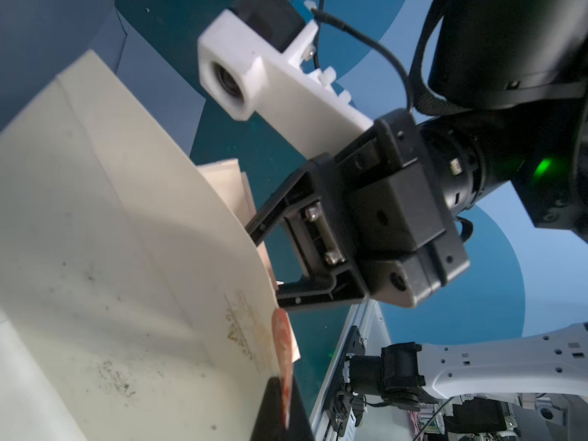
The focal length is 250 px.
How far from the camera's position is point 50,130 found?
0.303ft

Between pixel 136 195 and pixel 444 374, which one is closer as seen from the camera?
pixel 136 195

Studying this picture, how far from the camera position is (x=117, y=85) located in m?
0.090

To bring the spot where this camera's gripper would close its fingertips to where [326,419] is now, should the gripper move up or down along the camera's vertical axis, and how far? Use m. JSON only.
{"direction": "down", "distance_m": 0.239}

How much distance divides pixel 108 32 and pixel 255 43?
0.726ft

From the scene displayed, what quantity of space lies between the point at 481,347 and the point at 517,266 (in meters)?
0.322

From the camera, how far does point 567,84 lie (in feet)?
0.365

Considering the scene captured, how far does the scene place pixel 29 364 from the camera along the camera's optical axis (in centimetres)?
13.2

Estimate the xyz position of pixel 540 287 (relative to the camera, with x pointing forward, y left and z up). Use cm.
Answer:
(56.6, -54.4, -14.1)

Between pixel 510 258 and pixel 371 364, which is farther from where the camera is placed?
pixel 510 258

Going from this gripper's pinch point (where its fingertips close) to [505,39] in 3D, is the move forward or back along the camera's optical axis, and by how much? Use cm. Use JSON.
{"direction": "forward", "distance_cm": 1.9}

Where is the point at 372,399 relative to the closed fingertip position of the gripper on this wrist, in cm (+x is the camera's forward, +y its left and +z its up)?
(36.5, -15.4, -26.3)

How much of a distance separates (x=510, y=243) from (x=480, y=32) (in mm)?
600

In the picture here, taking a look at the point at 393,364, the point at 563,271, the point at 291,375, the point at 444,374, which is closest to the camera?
the point at 291,375

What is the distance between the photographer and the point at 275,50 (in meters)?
0.111

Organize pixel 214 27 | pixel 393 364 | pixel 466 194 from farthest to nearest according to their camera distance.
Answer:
1. pixel 393 364
2. pixel 466 194
3. pixel 214 27

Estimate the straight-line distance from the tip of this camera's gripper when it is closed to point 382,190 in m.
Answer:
0.077

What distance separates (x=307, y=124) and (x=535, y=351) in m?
0.402

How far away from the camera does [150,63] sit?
10.37 inches

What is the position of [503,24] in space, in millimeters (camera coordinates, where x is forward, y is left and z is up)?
(108, -82, 72)

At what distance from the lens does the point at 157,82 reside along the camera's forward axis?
0.264 m

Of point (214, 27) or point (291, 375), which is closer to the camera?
point (291, 375)

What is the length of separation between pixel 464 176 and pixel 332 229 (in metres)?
0.080

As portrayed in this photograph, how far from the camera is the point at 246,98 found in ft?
0.363

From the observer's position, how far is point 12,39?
0.550 feet

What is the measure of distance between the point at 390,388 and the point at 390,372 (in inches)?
0.88

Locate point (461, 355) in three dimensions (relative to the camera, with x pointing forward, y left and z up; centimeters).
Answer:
(36.3, -24.5, -18.7)
